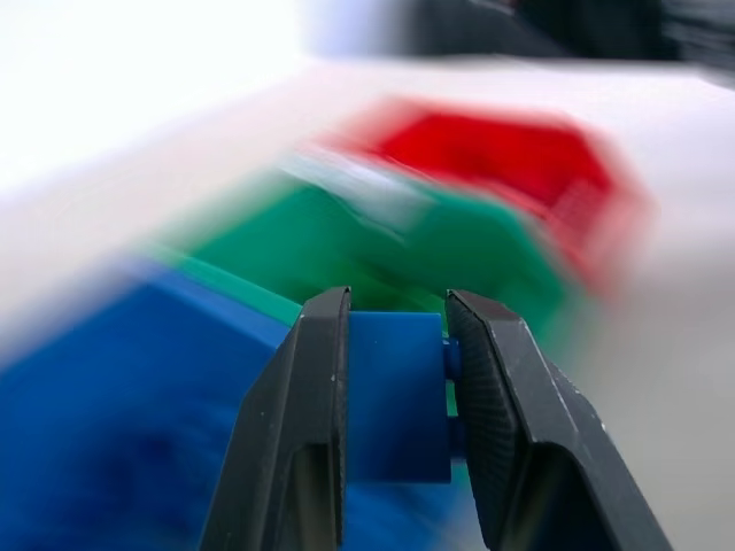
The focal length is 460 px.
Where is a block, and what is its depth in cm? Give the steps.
Pixel: (395, 396)
Edge pixels: (400, 481), (404, 312)
Span in the image = √((404 - 400)² + (481 - 312)²) = 169 px
True span ≈ 3.1 cm
Distance from the camera = focal length · true span / span in the image = 460 · 3.1 / 169 = 8.4 cm
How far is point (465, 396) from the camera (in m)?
0.081
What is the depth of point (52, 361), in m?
0.174
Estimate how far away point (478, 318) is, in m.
0.080
